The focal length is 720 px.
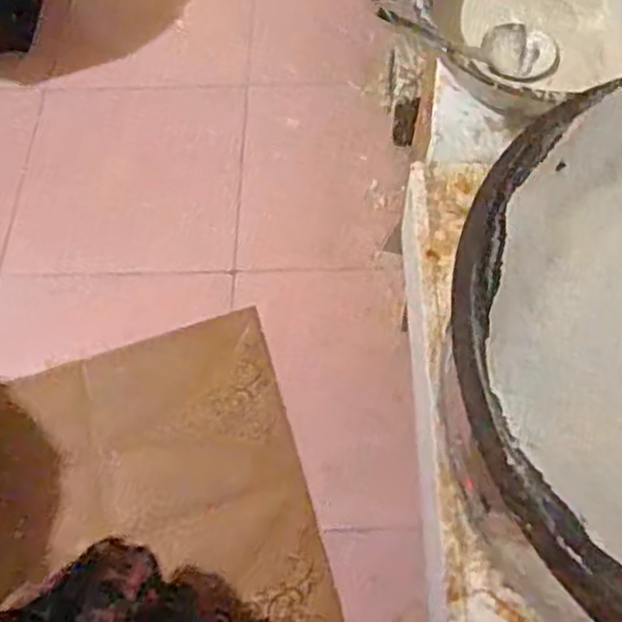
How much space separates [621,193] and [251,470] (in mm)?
999

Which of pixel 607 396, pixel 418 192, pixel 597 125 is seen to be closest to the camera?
pixel 607 396

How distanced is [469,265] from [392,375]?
93.7 cm

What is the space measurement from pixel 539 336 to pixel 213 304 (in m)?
1.135

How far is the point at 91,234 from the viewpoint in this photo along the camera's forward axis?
67.38 inches

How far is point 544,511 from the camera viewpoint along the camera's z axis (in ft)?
1.778

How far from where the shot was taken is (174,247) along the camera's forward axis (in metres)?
1.692

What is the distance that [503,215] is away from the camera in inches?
24.04

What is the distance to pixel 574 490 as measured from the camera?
532mm

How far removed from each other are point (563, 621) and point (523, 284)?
0.394m

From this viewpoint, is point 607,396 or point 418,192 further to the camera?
point 418,192

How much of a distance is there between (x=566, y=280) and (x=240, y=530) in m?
0.971

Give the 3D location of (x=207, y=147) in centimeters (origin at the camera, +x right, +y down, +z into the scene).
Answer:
(-25.2, -40.5, 174.6)

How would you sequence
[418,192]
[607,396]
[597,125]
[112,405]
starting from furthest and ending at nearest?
[112,405] > [418,192] > [597,125] > [607,396]

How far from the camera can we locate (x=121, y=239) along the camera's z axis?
1.708 meters

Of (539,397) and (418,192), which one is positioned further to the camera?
(418,192)

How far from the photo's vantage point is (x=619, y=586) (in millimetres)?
519

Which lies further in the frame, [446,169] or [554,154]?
[446,169]

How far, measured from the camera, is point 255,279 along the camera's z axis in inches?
64.32

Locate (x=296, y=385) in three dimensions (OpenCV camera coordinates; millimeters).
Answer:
(-25, 147, 1605)

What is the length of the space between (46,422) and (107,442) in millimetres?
135

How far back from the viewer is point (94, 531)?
4.621 feet

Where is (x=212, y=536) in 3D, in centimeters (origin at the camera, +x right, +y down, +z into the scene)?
(-16.9, 38.3, 140.2)
